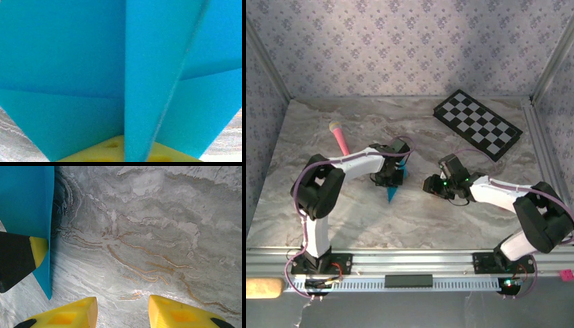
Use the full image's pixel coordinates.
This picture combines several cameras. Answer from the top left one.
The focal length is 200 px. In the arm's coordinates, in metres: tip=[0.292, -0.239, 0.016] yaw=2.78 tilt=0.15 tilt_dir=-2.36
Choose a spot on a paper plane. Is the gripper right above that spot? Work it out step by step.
Paper plane: at (60, 40)
Going straight down, the gripper lands at: (125, 142)
Gap right in the image ≈ -0.021 m
Gap up in the image ≈ 0.052 m
Image right, in the arm's axes = (cos(yaw), sin(yaw)) = (cos(2.78), sin(2.78)) = (-0.935, 0.354)
Image up, in the arm's axes = (-sin(yaw), cos(yaw)) = (-0.354, -0.935)
Move = gap right × image right + gap up × image up = -0.021 × (-0.935, 0.354) + 0.052 × (-0.354, -0.935) = (0.001, -0.056) m
New position = tip + move = (0.292, -0.239) + (0.001, -0.056) = (0.293, -0.295) m
Distance to move = √(0.001² + (-0.056)²) = 0.056 m
Lined up (within 0.02 m)? 0.056 ≥ 0.02, so no
